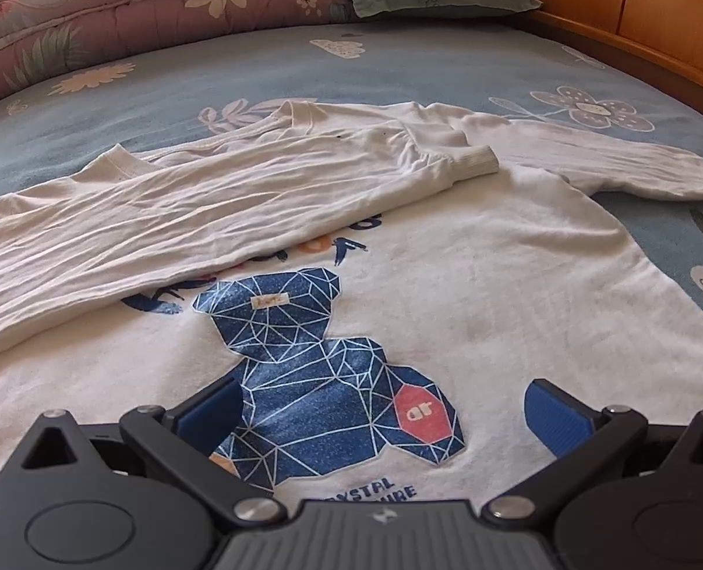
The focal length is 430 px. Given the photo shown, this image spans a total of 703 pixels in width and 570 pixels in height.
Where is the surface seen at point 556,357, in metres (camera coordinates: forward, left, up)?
(0.174, -0.090, -0.033)

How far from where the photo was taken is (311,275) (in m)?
0.21

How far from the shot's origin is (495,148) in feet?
1.05

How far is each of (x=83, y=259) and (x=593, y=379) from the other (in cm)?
27.5

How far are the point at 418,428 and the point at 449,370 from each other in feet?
0.10

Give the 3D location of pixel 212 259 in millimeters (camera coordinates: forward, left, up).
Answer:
(217, 72, 13)

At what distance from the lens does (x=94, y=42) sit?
600 mm

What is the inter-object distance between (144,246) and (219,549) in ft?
0.68

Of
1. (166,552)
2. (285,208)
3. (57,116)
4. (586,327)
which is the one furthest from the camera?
(57,116)

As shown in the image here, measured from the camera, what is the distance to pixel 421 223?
0.797 feet

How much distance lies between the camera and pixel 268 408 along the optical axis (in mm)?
158

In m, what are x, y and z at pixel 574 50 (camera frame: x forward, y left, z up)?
(0.726, -0.460, 0.497)

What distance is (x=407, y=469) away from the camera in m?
0.14

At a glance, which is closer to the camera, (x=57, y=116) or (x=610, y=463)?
(x=610, y=463)

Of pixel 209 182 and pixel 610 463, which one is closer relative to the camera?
pixel 610 463

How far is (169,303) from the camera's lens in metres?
0.20

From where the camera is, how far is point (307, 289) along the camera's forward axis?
20.1cm

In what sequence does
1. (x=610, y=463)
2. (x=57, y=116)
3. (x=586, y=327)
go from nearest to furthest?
(x=610, y=463) < (x=586, y=327) < (x=57, y=116)

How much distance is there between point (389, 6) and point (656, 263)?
27.17 inches

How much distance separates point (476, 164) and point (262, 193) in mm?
141

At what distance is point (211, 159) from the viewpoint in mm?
290

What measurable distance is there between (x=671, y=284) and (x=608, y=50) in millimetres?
726

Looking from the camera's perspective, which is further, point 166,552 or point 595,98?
point 595,98
